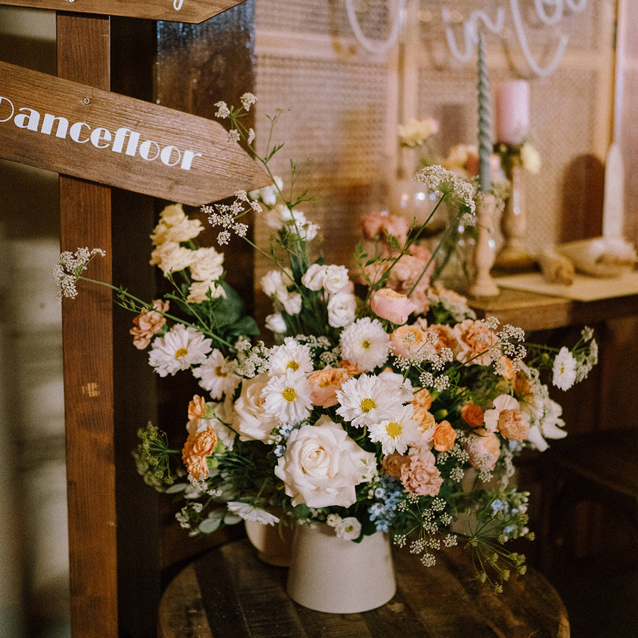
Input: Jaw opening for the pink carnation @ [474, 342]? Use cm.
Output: 5
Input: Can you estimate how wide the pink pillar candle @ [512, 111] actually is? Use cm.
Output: 6
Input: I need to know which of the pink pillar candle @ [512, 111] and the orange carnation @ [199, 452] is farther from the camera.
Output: pink pillar candle
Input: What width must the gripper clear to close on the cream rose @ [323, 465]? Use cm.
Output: 10
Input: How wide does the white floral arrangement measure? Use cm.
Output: 58
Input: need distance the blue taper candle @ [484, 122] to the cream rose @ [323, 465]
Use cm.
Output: 60
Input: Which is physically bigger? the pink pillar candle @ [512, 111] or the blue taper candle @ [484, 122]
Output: blue taper candle
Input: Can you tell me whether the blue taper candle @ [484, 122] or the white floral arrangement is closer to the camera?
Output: white floral arrangement
